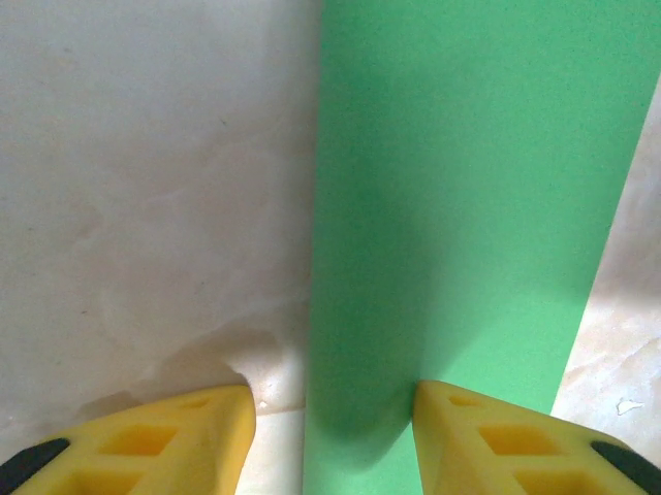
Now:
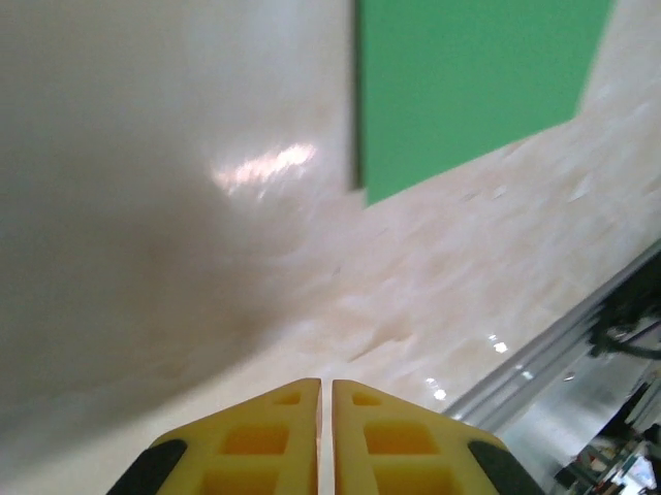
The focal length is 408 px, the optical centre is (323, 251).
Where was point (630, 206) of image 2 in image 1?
out of view
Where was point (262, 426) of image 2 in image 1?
moved
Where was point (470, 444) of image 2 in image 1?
on the gripper
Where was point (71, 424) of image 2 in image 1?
out of view
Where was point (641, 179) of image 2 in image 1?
out of view
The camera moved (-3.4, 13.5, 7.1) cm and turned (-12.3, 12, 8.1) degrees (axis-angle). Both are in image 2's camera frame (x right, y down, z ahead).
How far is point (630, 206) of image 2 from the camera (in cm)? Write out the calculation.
Same point in image 1: out of view, so can't triangulate
Depth by eye ≈ 22.2 cm
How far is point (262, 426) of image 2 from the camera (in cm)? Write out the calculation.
Same point in image 1: it moved, so can't triangulate
Depth by eye ≈ 7.2 cm
